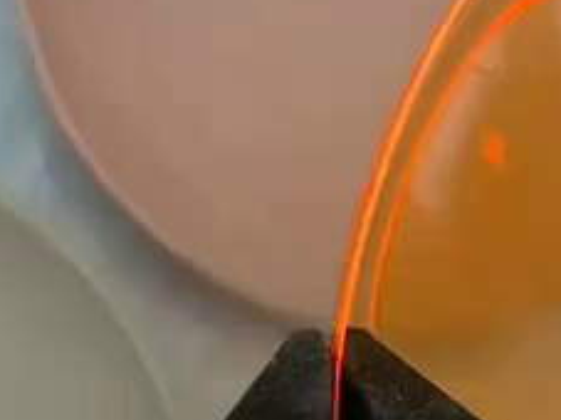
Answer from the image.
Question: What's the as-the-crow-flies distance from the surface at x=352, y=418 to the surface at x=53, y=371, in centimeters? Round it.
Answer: 13 cm.

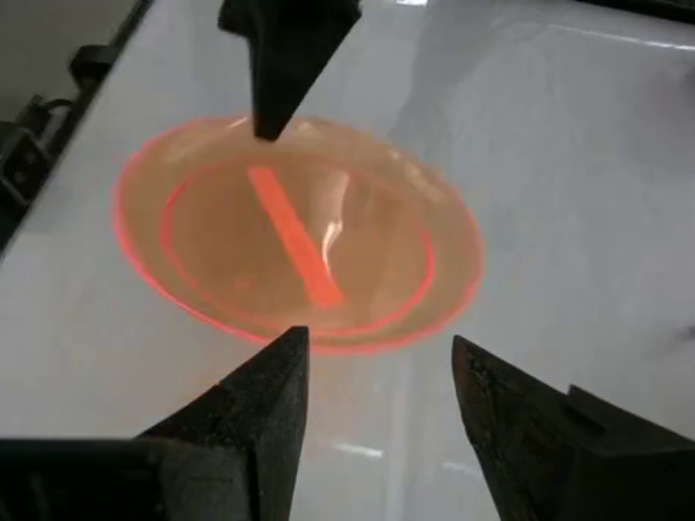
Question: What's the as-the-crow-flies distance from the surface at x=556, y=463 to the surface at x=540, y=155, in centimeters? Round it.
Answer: 43 cm.

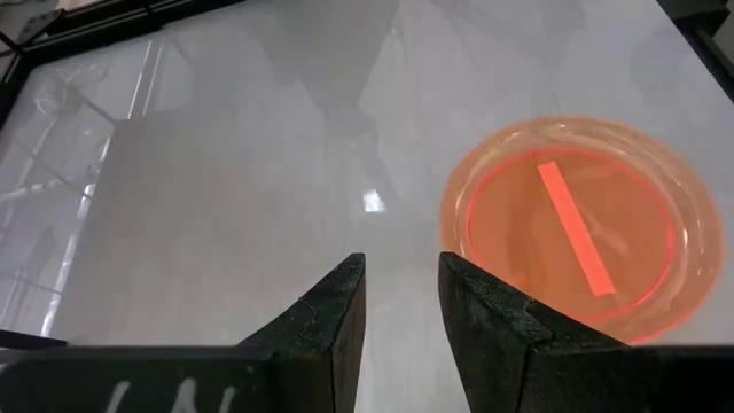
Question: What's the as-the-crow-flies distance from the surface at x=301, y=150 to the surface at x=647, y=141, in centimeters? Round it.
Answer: 26 cm.

